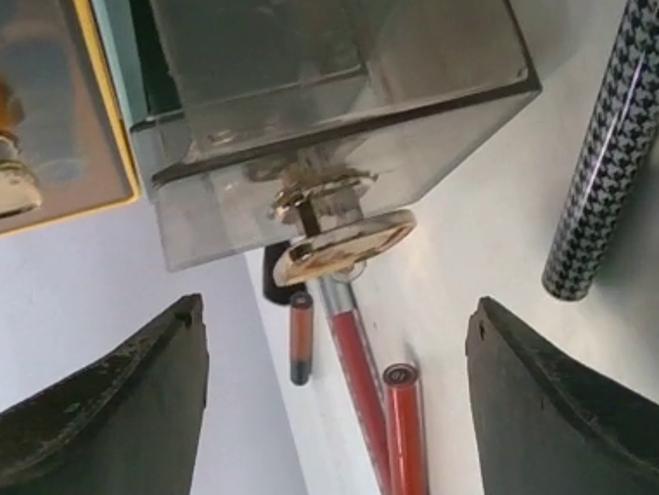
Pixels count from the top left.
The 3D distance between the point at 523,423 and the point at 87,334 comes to 678 mm.
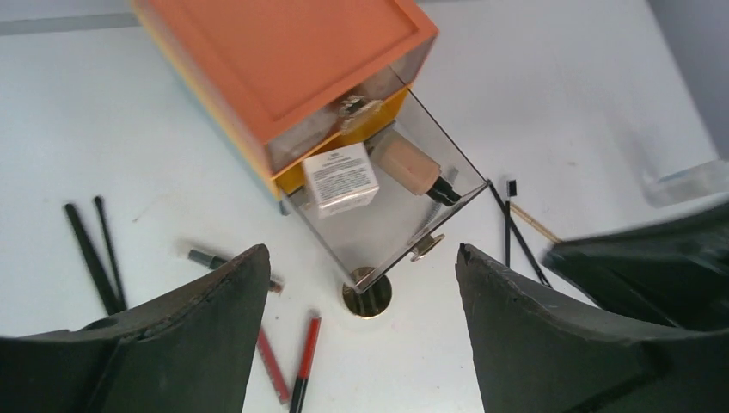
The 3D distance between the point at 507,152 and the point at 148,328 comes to 518 mm.
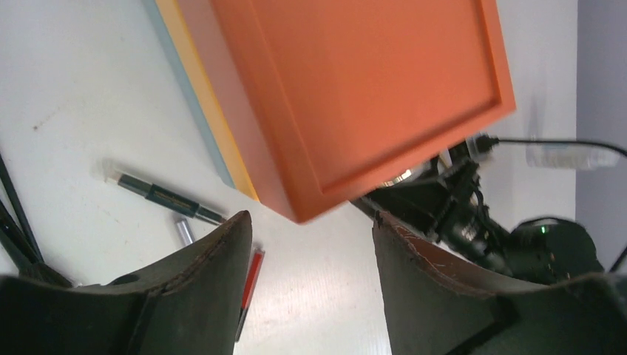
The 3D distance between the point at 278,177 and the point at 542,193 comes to 626 mm.
